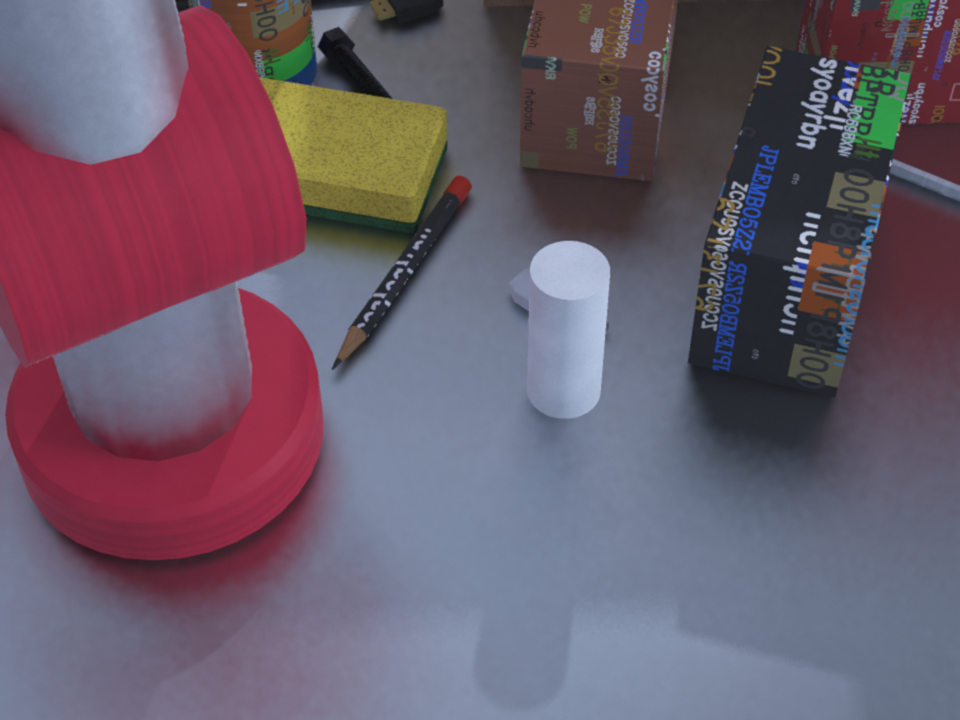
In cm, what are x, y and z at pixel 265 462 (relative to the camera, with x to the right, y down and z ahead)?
(-8.6, 4.1, 67.8)

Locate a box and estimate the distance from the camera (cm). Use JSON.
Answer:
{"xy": [595, 85], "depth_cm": 78.7}

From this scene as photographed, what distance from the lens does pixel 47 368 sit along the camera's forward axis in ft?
2.328

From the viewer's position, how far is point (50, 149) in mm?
558

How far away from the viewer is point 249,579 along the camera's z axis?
68.3 centimetres

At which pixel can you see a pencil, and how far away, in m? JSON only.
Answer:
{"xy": [404, 266], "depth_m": 0.780}

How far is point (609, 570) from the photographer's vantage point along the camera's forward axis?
0.685 m

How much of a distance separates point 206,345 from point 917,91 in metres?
0.397

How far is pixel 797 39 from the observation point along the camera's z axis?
0.897 m

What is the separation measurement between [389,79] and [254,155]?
0.308 m

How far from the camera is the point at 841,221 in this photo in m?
0.702

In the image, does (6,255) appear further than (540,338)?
No

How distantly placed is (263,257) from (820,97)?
0.282 meters

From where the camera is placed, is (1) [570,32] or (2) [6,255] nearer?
(2) [6,255]

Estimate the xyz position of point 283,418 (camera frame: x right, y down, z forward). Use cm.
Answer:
(-8.1, 2.4, 69.2)

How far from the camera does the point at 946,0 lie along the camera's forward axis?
0.793 metres

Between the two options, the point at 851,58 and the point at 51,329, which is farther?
the point at 851,58

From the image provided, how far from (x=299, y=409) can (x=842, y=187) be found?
0.248 m

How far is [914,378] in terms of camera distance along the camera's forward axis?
2.456 ft
